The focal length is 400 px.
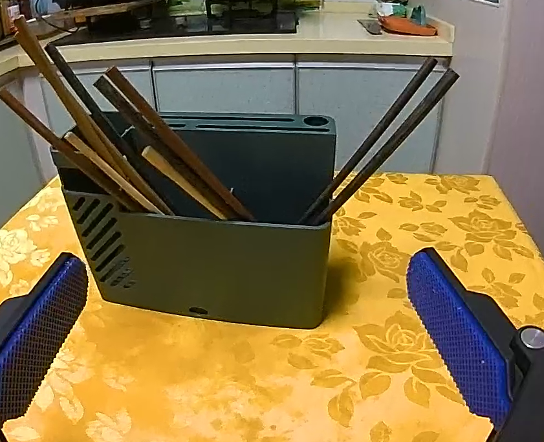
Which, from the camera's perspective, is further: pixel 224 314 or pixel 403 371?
pixel 224 314

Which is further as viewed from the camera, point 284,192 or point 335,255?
point 335,255

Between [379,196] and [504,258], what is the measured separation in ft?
0.599

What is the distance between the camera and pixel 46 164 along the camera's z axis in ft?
3.704

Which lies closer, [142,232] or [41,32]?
[142,232]

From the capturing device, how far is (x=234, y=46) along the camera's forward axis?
0.881 meters

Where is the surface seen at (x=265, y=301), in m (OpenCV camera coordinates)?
(-0.005, 0.066, 0.321)

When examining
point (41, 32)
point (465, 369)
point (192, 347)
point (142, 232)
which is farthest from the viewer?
point (41, 32)

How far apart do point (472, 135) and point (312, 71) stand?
408 millimetres

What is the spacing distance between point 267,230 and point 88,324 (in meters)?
0.197

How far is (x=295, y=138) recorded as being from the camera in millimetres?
277

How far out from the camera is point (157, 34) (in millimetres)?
942

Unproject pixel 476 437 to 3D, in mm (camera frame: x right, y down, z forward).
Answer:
(150, 168, 236)

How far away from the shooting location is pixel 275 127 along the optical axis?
285 mm

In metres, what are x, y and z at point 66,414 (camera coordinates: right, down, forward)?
(-0.153, 0.159, 0.255)

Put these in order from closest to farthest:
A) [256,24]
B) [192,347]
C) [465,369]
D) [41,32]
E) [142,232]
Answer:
[465,369]
[142,232]
[192,347]
[256,24]
[41,32]

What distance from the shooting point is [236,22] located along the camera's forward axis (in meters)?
1.042

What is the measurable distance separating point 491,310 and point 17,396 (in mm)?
108

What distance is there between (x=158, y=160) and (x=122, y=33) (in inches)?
37.47

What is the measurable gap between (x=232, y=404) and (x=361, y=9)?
1.387 meters

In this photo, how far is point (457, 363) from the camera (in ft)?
0.276

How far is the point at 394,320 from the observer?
0.339 m

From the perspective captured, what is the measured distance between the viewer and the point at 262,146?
285 millimetres
